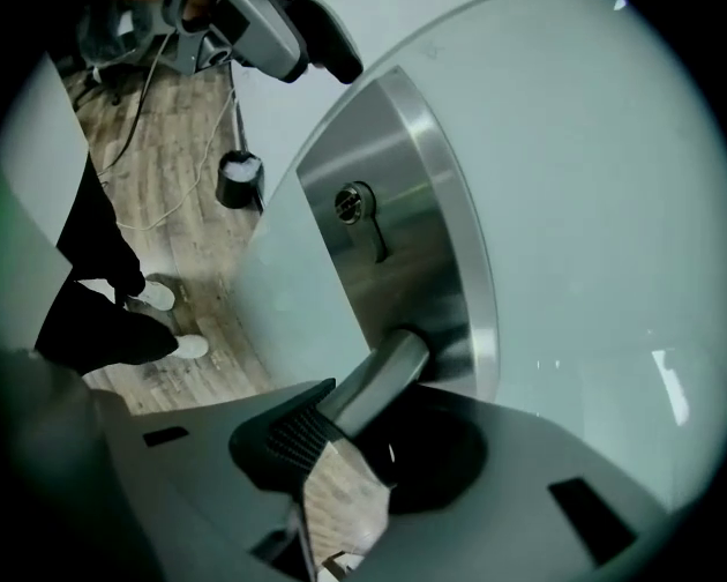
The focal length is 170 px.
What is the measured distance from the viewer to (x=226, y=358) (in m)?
0.731

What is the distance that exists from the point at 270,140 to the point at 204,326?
982mm

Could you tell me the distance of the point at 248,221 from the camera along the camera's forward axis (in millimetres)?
875

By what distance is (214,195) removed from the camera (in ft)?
2.418

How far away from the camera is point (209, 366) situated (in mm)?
663

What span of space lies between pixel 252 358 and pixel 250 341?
124 millimetres

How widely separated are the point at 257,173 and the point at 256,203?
0.213 meters

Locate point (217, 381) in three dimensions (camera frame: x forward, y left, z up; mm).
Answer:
(674, 748, -465)

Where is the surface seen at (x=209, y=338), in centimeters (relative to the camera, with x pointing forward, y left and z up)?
(68.9, 77.5, -24.0)

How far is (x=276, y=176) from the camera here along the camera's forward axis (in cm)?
70.2

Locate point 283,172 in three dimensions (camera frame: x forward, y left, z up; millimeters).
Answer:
(671, 366, 545)

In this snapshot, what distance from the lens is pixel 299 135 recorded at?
0.531 meters

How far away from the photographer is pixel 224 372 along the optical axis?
70.9cm

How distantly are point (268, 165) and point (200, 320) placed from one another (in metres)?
0.855

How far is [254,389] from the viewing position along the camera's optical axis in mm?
791

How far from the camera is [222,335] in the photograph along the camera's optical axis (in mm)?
735
